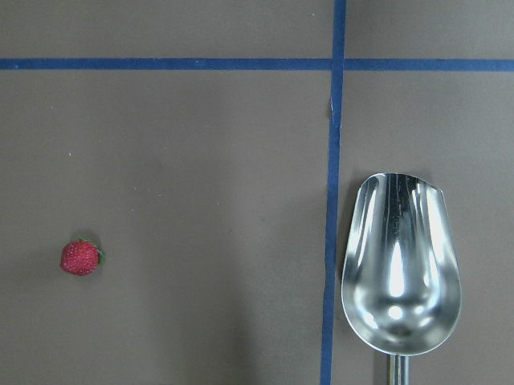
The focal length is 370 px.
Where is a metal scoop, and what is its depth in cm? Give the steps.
Location: (401, 272)
Edges: (341, 279), (460, 279)
Span in the image = 460 - 341 = 119 px
True span ≈ 10.0 cm
Distance from the camera = focal length * true span / span in the image = 370 * 10.0 / 119 = 31.1 cm
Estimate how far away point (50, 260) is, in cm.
35.3
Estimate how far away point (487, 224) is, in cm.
33.4
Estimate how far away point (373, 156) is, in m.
0.331
